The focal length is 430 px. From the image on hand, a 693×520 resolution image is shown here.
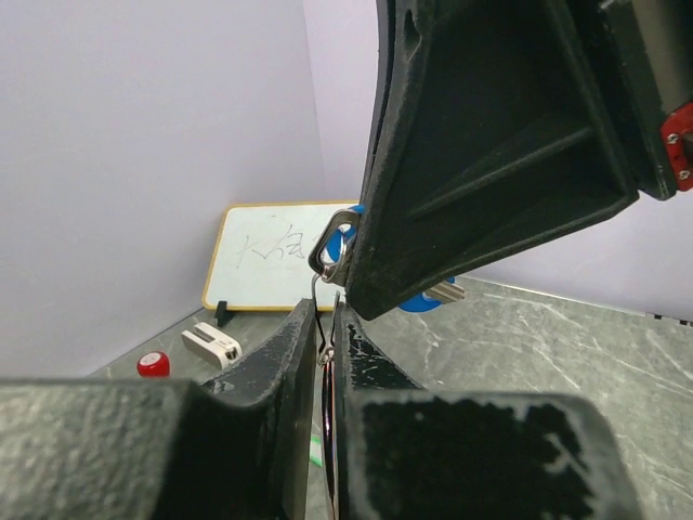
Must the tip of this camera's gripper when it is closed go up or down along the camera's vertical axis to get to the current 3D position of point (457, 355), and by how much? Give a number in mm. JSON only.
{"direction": "down", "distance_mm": 103}

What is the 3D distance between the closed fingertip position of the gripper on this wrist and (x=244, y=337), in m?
0.529

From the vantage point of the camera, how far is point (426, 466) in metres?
0.031

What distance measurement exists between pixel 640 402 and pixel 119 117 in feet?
2.435

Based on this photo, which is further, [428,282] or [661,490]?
[661,490]

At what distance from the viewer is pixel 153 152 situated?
639 mm

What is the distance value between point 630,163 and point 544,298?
0.615 m

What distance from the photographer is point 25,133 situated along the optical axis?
0.509 m

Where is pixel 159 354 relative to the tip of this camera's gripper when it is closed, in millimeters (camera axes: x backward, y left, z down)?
(-353, 222, 90)

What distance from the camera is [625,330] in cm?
56.5

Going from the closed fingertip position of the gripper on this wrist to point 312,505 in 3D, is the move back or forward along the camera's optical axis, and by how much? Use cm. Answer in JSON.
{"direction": "forward", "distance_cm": 24.2}

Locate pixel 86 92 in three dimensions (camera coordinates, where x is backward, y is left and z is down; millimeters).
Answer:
(-550, 340, -223)

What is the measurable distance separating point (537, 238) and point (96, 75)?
2.073 ft

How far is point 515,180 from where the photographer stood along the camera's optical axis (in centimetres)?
11.0

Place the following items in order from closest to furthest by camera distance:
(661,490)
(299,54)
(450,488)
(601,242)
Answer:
(450,488)
(661,490)
(601,242)
(299,54)

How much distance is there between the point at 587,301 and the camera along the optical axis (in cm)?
69.0

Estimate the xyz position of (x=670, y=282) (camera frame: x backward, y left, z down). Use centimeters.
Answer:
(-60.7, -47.1, 2.8)

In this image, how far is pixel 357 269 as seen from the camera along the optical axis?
0.405ft

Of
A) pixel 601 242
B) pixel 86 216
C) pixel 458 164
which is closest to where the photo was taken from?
pixel 458 164

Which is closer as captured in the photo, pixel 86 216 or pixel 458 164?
pixel 458 164

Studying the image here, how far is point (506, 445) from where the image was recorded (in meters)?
0.032

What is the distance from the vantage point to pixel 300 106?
842 millimetres

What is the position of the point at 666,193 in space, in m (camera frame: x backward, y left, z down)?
(-0.094, -0.072, -0.016)

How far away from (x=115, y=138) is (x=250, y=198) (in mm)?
262

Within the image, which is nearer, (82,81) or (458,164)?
(458,164)

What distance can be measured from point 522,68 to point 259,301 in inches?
24.21

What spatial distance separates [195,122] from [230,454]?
0.720 m
